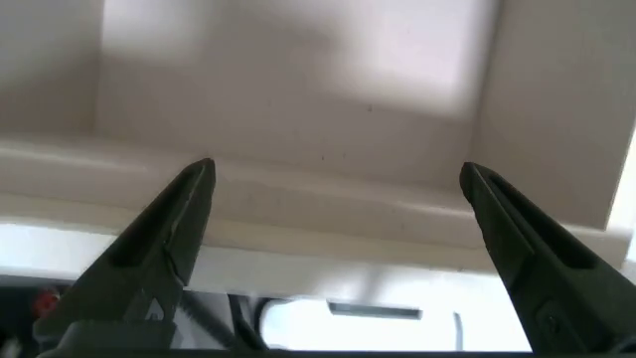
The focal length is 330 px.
Guess how far point (453, 165) is from the lens. Tell me briefly.
=> 29.1 centimetres, roughly.
Guess how far point (184, 37) is from the lens. Tell me briefly.
=> 24.6 centimetres, roughly.
Guess how far point (16, 35) is from the lens. Tell me briefly.
=> 17.4 centimetres, roughly.
Guess how far point (574, 52) is from the lens. Tell me briefly.
=> 19.8 centimetres, roughly.
Guess how far point (248, 54) is from the lens. Tell me briefly.
=> 25.6 centimetres, roughly.
